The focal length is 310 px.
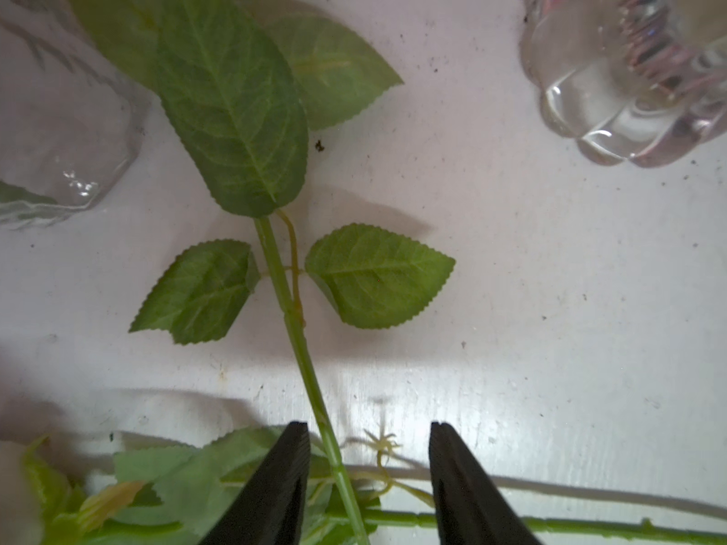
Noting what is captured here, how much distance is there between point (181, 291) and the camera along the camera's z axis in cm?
10.1

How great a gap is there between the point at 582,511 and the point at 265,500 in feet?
0.498

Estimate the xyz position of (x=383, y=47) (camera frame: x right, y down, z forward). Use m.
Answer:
(0.007, -0.077, 0.110)

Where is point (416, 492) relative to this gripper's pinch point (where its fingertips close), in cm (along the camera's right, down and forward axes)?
(2.2, 4.1, 3.8)

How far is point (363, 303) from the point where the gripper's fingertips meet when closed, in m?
0.040

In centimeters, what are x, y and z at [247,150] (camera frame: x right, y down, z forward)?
(-3.4, -3.4, 9.0)

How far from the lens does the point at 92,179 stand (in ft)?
0.341

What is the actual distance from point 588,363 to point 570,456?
0.133 ft

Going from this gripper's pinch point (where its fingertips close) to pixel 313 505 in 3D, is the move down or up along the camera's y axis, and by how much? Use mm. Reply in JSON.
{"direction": "down", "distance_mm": 33}

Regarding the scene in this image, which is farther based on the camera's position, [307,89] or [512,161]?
[512,161]

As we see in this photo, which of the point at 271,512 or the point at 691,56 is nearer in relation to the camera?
the point at 271,512

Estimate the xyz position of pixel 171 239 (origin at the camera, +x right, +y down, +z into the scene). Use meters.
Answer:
(-0.072, -0.012, 0.116)

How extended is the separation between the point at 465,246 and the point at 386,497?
107 millimetres

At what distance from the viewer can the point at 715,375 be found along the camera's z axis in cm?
13.3

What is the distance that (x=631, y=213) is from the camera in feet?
0.398

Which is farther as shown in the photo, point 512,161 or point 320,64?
point 512,161

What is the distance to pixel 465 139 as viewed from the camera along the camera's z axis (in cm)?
11.6

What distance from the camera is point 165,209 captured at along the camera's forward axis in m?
0.115

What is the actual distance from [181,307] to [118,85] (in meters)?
0.070

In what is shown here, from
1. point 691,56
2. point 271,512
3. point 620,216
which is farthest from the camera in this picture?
point 620,216

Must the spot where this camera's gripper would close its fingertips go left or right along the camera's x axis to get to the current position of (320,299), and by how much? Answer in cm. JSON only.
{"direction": "left", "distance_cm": 1.8}

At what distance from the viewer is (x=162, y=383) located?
0.123m

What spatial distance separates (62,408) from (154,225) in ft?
0.258

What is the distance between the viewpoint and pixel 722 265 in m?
0.126

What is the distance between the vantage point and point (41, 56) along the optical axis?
74mm

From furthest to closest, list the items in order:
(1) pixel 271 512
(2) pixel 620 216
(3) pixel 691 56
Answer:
(2) pixel 620 216 → (3) pixel 691 56 → (1) pixel 271 512
